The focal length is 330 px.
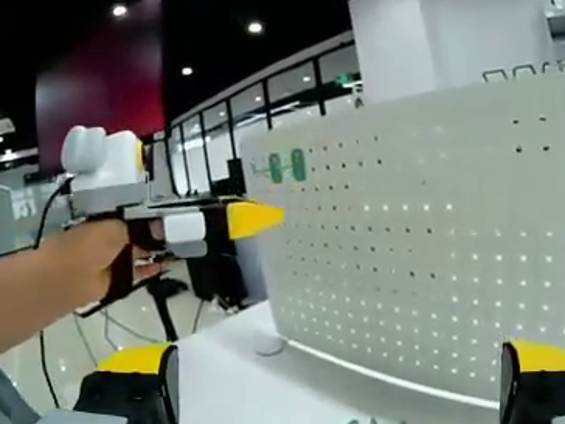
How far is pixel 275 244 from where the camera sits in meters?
0.528

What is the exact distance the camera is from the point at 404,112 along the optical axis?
12.15 inches

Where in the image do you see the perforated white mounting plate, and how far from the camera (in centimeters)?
(550, 238), 22.0 centimeters

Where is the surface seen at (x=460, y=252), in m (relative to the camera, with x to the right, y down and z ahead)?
(0.177, 0.043, 0.295)

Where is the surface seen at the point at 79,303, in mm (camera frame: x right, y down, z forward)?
(-183, 82, 244)

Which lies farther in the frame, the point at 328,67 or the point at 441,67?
the point at 328,67

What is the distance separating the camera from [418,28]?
2187 mm

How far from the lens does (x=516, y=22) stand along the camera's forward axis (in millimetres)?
1770

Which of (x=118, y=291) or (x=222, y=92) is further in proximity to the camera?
(x=222, y=92)

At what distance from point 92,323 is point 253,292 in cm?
171.5

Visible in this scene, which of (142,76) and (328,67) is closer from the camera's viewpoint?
(142,76)

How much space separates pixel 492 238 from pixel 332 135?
0.721 ft

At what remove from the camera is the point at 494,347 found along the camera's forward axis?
280 mm

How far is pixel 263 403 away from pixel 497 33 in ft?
9.336

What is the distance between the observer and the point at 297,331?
546 mm

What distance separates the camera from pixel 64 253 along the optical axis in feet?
0.750

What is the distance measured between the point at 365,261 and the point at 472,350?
17.2cm

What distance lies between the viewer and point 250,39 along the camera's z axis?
3.994 metres
